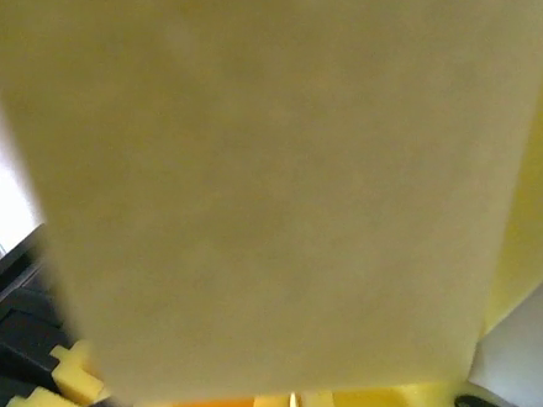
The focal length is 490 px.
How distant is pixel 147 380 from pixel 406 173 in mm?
41

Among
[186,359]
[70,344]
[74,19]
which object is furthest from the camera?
[70,344]

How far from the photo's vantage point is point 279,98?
4.6cm

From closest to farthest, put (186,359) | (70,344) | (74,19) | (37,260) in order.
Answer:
(74,19), (186,359), (70,344), (37,260)

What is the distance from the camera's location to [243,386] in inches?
2.52

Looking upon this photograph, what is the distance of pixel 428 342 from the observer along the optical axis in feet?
0.204

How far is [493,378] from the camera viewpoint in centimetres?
6.4

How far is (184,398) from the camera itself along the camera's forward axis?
6.5cm

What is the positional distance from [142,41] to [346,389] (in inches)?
1.97

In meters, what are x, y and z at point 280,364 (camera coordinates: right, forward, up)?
(0.001, 0.063, -0.020)

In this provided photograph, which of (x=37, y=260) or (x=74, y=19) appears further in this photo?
(x=37, y=260)

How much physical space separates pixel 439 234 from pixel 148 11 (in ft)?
0.127

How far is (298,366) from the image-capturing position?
0.063 metres

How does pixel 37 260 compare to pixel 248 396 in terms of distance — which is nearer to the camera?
pixel 248 396

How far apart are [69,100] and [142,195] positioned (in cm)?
1.1

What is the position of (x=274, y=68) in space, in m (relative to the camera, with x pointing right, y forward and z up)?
(0.000, 0.044, 0.013)

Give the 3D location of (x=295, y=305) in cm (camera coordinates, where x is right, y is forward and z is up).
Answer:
(0.3, 5.8, -1.2)

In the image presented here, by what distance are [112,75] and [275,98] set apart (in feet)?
0.049

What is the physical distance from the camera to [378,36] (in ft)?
0.143

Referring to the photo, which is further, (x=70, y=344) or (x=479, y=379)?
(x=70, y=344)

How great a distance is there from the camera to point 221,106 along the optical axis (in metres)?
0.046

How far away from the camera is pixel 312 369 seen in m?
0.063
